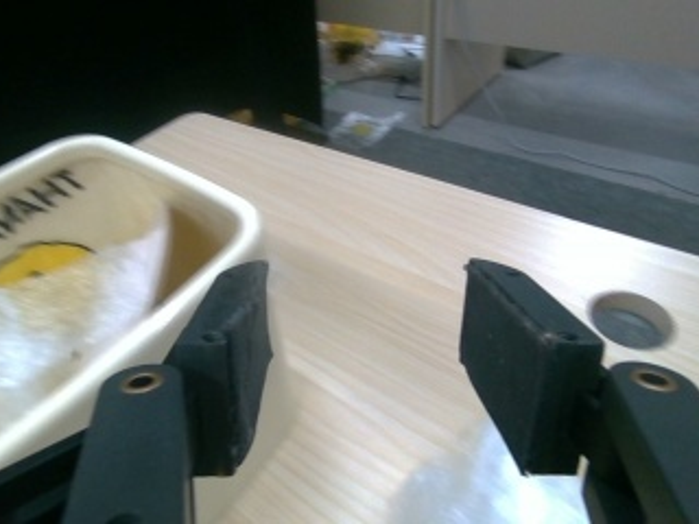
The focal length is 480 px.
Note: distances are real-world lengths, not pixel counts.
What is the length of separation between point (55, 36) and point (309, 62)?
688mm

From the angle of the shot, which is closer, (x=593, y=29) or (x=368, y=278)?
(x=368, y=278)

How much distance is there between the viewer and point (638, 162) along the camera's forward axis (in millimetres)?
1528

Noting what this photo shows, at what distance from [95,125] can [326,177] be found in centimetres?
104.6

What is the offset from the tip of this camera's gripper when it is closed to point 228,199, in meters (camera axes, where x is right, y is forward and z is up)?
(-0.055, 0.090, 0.033)

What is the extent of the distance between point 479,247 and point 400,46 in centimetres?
203.2

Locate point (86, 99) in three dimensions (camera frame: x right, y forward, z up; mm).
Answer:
(-682, 1187, 422)

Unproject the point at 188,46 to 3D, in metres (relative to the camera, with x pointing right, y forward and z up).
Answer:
(-0.475, 1.374, 0.637)

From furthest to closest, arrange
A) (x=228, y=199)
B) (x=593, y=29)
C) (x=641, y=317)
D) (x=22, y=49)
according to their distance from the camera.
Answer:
(x=593, y=29), (x=22, y=49), (x=641, y=317), (x=228, y=199)

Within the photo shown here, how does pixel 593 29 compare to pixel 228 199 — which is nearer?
pixel 228 199

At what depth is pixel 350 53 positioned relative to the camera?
7.434 ft

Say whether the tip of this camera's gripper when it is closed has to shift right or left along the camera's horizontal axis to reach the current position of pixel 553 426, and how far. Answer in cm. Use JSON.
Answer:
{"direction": "right", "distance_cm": 2.9}

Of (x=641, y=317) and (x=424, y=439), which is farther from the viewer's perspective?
(x=641, y=317)

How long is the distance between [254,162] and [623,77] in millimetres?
1972

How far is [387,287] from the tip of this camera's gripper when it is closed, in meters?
0.25

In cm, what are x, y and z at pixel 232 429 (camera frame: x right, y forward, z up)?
(-1.8, 7.3, -2.6)

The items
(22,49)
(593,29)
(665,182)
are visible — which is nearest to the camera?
(22,49)

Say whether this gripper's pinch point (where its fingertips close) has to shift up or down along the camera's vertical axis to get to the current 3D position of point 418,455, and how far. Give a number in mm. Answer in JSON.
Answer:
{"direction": "down", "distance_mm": 101}

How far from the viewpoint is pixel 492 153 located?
1626 millimetres

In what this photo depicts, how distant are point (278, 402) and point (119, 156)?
158 mm

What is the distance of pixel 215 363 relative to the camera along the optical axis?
0.07 metres

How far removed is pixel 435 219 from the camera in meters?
0.41

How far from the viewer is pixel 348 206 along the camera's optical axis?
0.44 meters

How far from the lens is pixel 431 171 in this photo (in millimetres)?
1575

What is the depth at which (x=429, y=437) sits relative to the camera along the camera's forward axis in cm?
27.3

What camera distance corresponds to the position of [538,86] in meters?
1.95

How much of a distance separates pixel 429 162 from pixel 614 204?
22.13 inches
